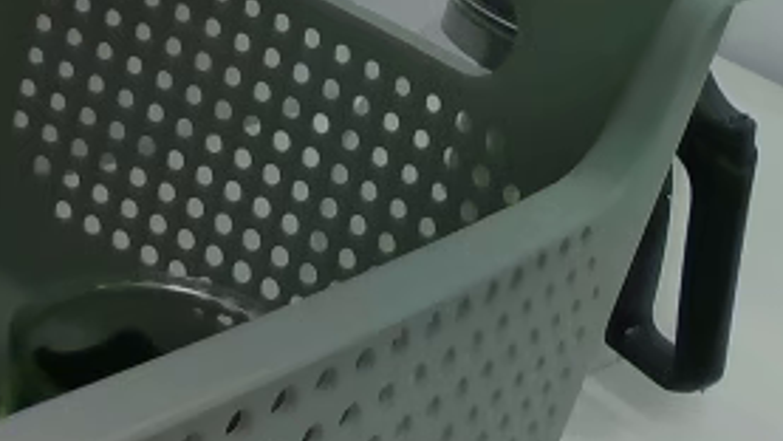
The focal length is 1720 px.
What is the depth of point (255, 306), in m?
0.452
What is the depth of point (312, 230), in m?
0.463
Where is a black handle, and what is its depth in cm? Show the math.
Position in the image: (719, 154)
Edge pixels: (653, 380), (754, 122)
Size in pixels = sqrt((754 - 653)^2 + (380 - 122)^2) = 277 px
Actual size: about 9.0 cm
Distance from the camera = focal length * actual size / size in pixels = 1720 * 9.0 / 277 = 55.9 cm
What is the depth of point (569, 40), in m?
0.416
